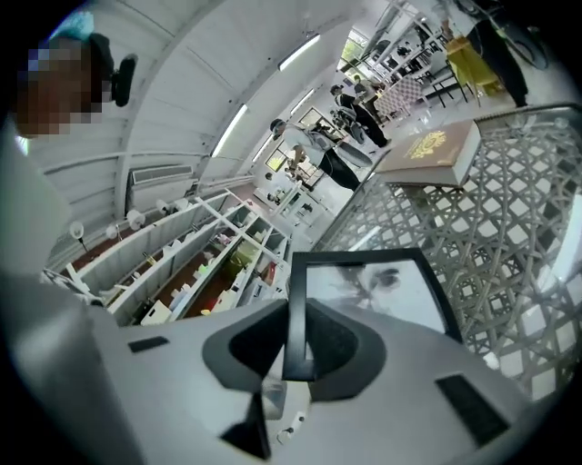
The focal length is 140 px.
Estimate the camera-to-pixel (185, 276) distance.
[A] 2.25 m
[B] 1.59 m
[B]
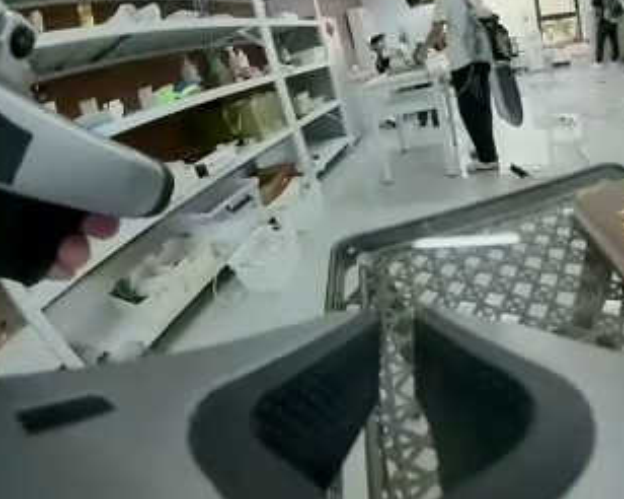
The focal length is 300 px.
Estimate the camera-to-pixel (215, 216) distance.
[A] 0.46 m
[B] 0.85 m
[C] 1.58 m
[C]
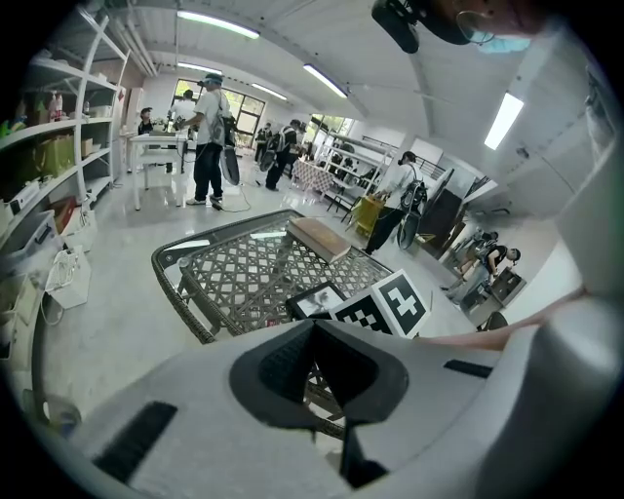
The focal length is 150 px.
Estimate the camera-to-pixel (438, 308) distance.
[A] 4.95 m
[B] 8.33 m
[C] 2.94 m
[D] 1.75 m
[D]
